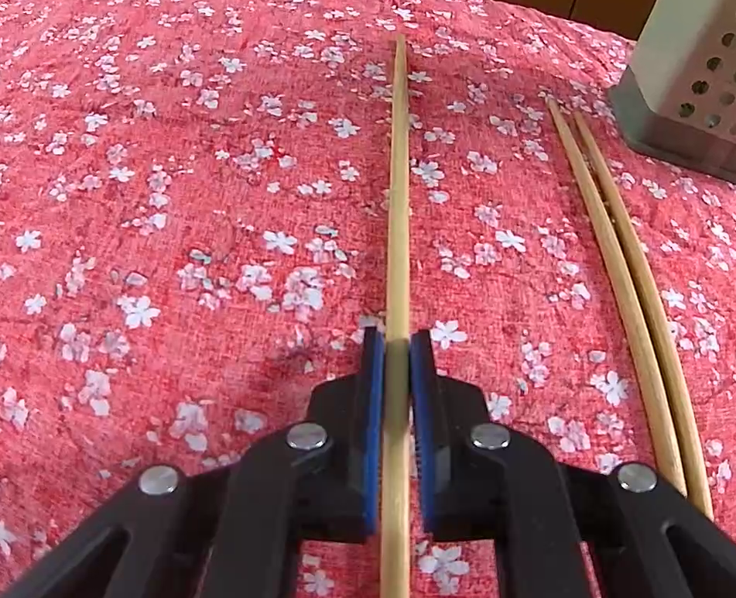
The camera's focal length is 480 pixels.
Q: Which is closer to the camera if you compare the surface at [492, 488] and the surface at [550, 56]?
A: surface at [492, 488]
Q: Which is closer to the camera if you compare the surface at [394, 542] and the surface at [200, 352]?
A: surface at [394, 542]
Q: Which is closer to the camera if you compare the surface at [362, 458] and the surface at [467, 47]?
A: surface at [362, 458]
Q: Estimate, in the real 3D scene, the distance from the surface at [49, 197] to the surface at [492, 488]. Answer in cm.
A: 16.5
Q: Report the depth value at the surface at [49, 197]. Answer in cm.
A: 14.1
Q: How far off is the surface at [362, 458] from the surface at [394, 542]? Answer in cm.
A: 4.2
